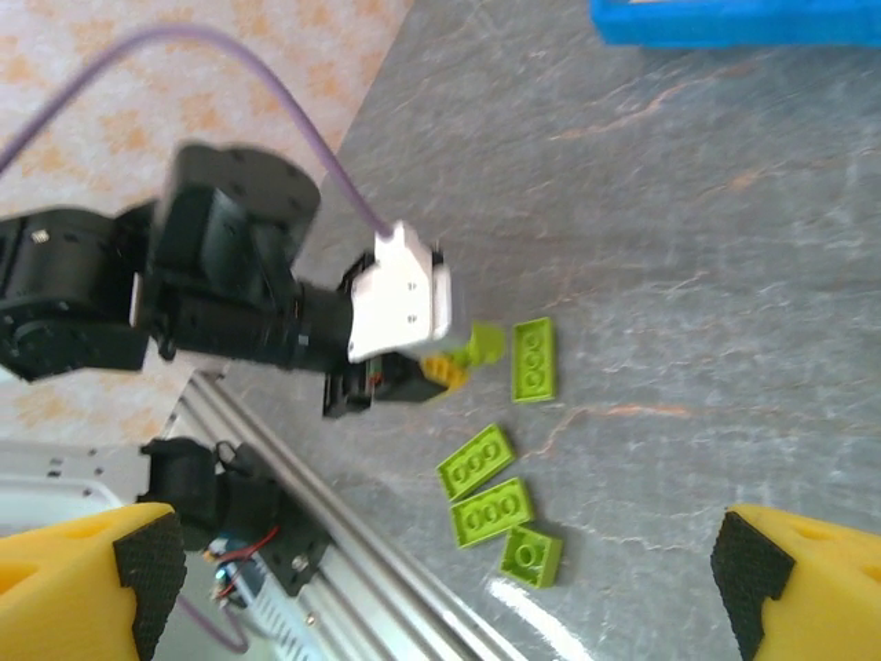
Operator: Which side should the lime green lego seen at (533,361) be moved toward, right or left in this photo, to come in line with the gripper?
Robot: left
Operator: Would a 10 centimeters advance of the gripper push its fingertips past the spot where they're even with the long lime green brick seen at (500,508)? Answer yes or no.
Robot: no
Operator: quick one: in the image, would the lime green lego seen at (533,361) go down or up to get to the long lime green brick seen at (500,508)?
Robot: down
Operator: gripper needs to line up with the long lime green brick seen at (500,508) — move left or right?
Robot: right
